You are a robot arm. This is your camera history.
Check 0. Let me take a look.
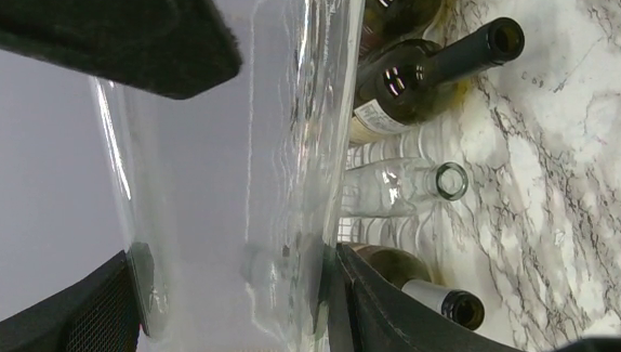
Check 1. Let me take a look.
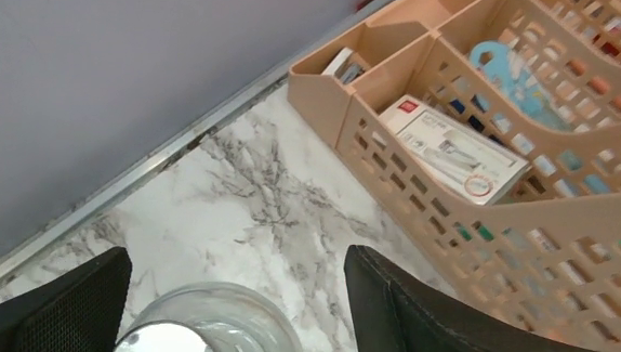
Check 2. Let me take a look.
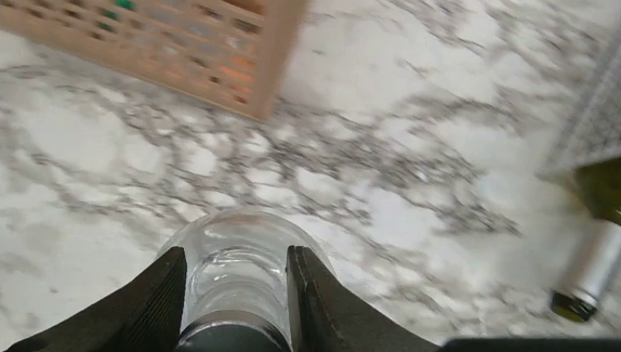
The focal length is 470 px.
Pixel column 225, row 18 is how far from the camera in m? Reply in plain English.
Its depth is about 0.232 m.
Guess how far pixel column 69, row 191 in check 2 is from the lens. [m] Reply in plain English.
Maybe 0.324 m.
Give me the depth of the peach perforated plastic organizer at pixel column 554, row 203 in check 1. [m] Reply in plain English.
I'd say 0.231 m.
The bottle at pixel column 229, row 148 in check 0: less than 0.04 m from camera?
No.
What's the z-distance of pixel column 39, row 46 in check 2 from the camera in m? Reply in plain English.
0.338 m.
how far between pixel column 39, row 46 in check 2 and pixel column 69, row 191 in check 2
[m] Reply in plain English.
Looks like 0.115 m.
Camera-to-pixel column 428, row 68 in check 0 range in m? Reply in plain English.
The camera is 0.385 m from pixel column 428, row 68 in check 0.
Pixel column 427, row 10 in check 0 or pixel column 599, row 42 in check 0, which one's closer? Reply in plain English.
Pixel column 599, row 42 in check 0, by the look of it.
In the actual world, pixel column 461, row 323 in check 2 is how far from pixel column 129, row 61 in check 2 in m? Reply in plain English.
0.313 m or so.
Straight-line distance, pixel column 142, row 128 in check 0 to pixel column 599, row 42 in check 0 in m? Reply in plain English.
About 0.307 m, straight-line.
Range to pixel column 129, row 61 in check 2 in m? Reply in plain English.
Approximately 0.325 m.
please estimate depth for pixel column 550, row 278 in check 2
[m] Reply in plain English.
The depth is 0.384 m.
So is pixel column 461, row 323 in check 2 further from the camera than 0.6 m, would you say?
No.
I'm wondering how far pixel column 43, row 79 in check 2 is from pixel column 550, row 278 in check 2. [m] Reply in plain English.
Around 0.419 m.
